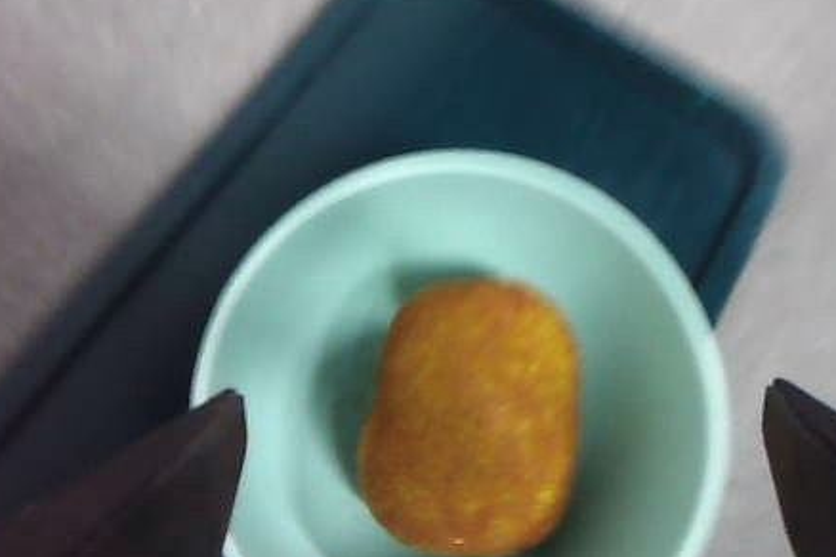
The brownish-orange fruit is roughly 5.3 cm across.
The vector from the teal-green bowl seen at 646,317 to the brownish-orange fruit seen at 466,414 has a length of 5.5 cm.
Relative to the camera, the brownish-orange fruit sits at a depth of 20.8 cm.
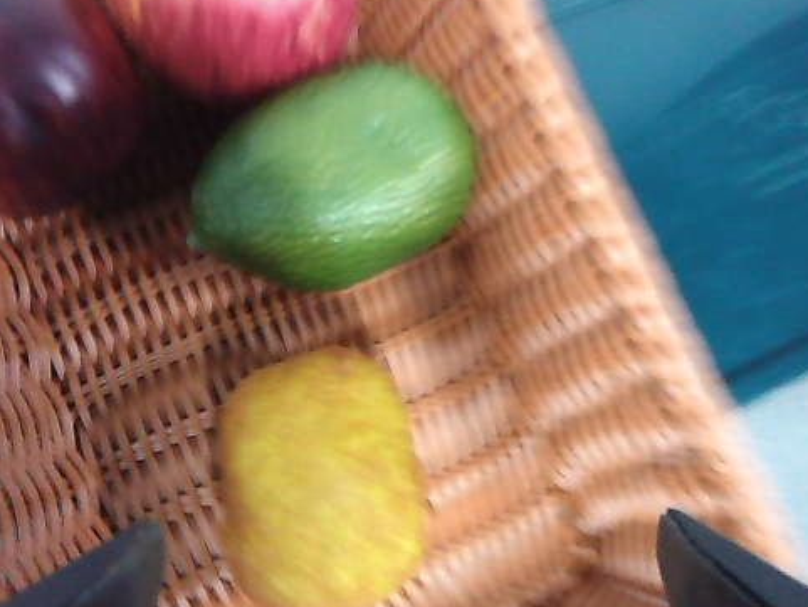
The green fruit seen at 336,175 is roughly 5.4 cm across.
The vector from the green fruit seen at 336,175 to the red apple-like fruit seen at 227,7 has a length of 4.8 cm.
Relative to the camera, the yellow-brown fruit sits at a depth of 18.8 cm.
